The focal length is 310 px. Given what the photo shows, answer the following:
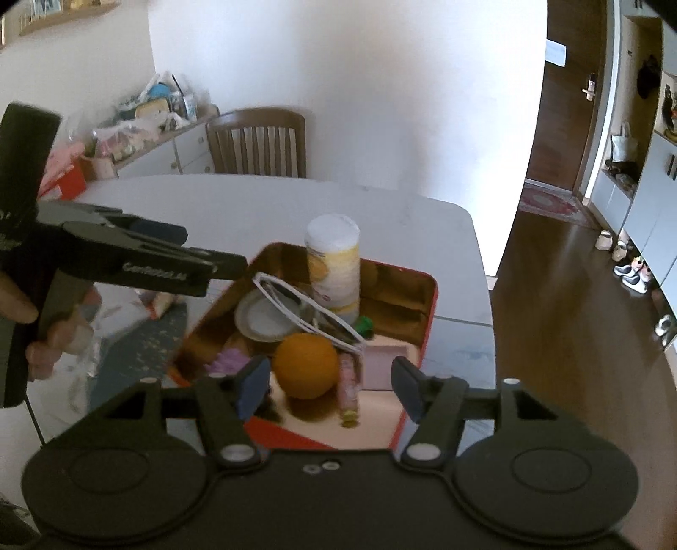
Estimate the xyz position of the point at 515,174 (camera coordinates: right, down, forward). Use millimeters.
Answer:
(709, -444, 1011)

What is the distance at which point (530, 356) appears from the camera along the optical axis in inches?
44.55

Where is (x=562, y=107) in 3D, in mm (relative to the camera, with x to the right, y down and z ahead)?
(1929, -1517, 1764)

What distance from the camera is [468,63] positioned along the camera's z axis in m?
0.794

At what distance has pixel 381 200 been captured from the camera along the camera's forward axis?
1.715 feet

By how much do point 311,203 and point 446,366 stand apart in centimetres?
35.6

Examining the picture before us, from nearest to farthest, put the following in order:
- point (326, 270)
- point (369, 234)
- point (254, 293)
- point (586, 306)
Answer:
point (326, 270) → point (254, 293) → point (369, 234) → point (586, 306)

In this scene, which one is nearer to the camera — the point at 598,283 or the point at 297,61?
the point at 297,61

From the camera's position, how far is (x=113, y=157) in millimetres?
781

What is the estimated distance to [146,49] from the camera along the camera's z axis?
94.2 centimetres

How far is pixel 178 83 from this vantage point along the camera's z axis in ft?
3.589

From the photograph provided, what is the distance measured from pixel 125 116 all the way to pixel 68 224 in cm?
119.9

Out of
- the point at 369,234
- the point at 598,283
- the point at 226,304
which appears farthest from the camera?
the point at 598,283

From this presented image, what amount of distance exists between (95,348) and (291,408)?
263 millimetres

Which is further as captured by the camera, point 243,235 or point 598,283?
point 598,283

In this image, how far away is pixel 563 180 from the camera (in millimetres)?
2184

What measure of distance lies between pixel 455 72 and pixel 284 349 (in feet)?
3.575

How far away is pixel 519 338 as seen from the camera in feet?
3.953

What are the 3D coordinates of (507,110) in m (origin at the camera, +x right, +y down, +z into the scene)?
(0.627, -0.636, 0.857)

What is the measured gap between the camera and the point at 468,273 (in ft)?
1.255

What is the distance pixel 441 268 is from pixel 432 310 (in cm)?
15.6

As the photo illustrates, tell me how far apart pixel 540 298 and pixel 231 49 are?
6.031ft

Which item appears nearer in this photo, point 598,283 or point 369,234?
point 369,234
